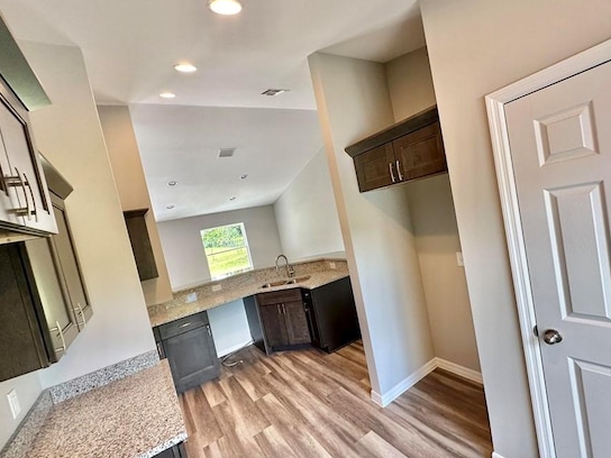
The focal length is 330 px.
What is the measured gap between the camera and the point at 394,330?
271cm

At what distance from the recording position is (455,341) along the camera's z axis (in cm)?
277

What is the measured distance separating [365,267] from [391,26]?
169 centimetres

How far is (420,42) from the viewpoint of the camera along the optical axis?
2404 mm

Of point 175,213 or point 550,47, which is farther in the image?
point 175,213

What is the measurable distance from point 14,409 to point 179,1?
2.05 m

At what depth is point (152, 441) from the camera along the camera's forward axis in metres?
1.37

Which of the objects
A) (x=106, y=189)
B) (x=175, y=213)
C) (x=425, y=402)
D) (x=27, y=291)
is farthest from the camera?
(x=175, y=213)

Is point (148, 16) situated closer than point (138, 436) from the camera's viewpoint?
No

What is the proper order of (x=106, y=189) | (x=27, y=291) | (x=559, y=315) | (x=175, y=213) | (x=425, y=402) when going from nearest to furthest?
(x=27, y=291) → (x=559, y=315) → (x=106, y=189) → (x=425, y=402) → (x=175, y=213)

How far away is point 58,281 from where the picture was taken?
57.2 inches

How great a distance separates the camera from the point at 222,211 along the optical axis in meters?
8.88

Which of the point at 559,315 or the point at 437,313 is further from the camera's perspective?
the point at 437,313

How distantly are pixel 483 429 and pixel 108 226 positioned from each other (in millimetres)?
2813

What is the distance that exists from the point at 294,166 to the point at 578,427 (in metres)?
6.19

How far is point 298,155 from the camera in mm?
6386

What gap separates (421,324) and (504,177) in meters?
1.80

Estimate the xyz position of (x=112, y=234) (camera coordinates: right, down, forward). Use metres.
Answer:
(-1.21, 0.04, 2.12)

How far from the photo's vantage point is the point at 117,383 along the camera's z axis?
201cm

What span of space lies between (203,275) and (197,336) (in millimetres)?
5375

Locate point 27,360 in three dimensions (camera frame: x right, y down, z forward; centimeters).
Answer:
(-96, 46, 117)

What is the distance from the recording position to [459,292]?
103 inches

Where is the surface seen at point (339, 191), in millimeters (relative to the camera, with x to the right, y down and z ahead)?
(274, -290, 2532)
